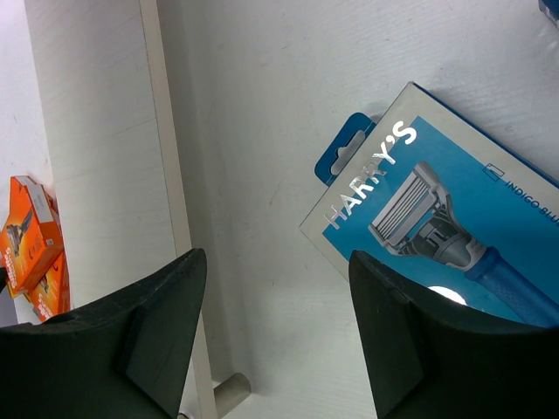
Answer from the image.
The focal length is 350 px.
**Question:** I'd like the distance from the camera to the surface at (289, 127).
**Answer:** Along the camera's viewing axis, the surface at (289, 127) is 0.263 meters out.

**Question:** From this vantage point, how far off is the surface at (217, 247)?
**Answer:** The camera sees the surface at (217, 247) at a depth of 0.324 meters.

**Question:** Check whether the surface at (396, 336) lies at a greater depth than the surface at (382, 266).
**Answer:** No.

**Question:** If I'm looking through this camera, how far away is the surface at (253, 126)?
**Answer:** The estimated depth of the surface at (253, 126) from the camera is 0.283 meters.

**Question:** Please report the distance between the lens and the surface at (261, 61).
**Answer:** The surface at (261, 61) has a depth from the camera of 0.271 meters.

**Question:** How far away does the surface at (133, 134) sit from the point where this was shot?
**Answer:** The range from the camera to the surface at (133, 134) is 0.276 meters.

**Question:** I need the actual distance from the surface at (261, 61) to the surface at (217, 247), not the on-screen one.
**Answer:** In the real scene, the surface at (261, 61) and the surface at (217, 247) are separated by 0.168 meters, point to point.

